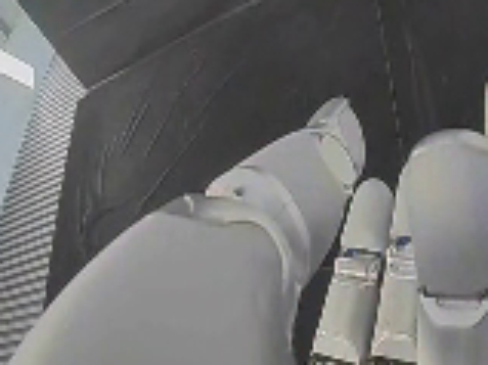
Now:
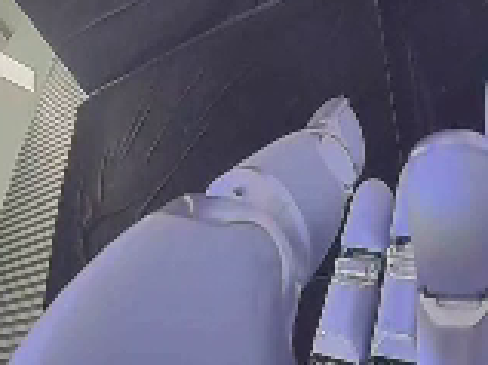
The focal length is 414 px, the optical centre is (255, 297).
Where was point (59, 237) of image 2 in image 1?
[59, 234]
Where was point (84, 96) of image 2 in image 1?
[83, 91]
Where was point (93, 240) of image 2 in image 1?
[93, 237]
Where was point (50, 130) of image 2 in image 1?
[48, 126]
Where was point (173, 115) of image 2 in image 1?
[173, 108]
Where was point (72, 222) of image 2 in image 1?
[72, 218]
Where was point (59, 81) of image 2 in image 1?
[58, 78]
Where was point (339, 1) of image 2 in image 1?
out of view
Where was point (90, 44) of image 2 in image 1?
[89, 39]
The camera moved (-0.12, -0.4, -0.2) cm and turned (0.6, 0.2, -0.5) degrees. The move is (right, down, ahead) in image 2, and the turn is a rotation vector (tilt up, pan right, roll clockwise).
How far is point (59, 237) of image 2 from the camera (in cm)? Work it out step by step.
Match in image 1: (59, 234)
Lens distortion: too large to triangulate
Depth: about 117.7 cm
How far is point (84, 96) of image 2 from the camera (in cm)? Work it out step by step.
Match in image 1: (83, 91)
Lens distortion: too large to triangulate
Depth: about 138.2 cm
